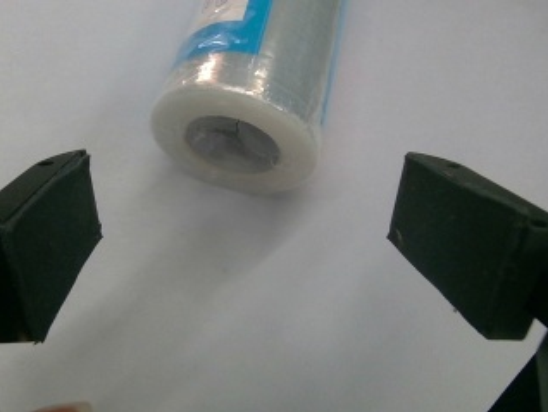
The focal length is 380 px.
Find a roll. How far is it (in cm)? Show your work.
Pixel: (236, 130)
Edge pixels: (170, 75), (325, 101)
Apparent size = sqrt((325 - 170)**2 + (101 - 75)**2) = 157 px
Real size ~ 5.1 cm
Distance from the camera = focal length * real size / apparent size = 380 * 5.1 / 157 = 12.3 cm
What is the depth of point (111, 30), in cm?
18.5
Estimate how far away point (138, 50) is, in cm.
18.2
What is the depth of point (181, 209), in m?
0.154
